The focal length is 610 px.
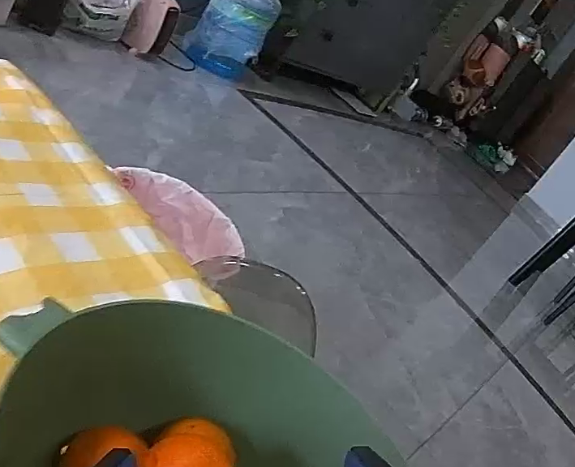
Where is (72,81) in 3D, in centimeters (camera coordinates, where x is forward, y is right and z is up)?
(160.8, -59.6, 44.5)

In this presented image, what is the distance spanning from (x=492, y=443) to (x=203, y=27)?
1.806 meters

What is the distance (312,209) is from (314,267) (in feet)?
1.082

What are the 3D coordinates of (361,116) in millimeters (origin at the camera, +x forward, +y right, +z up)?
(3242, 402, 640)

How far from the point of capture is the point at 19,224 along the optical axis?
357mm

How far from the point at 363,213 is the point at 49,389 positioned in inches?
73.75

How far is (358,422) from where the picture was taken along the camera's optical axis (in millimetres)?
276

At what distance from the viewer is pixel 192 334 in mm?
265

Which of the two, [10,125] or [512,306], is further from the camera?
[512,306]

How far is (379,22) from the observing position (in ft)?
9.724

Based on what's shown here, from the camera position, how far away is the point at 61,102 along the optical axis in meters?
1.473

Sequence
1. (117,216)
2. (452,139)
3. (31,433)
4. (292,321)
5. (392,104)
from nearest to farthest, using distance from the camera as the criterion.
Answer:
(31,433) → (117,216) → (292,321) → (392,104) → (452,139)

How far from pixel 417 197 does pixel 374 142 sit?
448 mm

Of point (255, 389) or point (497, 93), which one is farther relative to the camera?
point (497, 93)

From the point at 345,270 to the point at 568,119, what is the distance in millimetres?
4298

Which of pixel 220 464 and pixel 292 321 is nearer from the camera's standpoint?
pixel 220 464

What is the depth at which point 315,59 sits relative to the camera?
9.425ft

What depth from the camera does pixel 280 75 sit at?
2.879m

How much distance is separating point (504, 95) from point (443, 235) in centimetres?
292.0

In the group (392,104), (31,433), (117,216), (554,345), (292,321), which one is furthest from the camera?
(392,104)

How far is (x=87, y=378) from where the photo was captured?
0.228m

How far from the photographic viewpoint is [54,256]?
35.5 centimetres

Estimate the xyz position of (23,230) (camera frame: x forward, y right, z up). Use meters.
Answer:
(0.356, -0.165, 0.005)
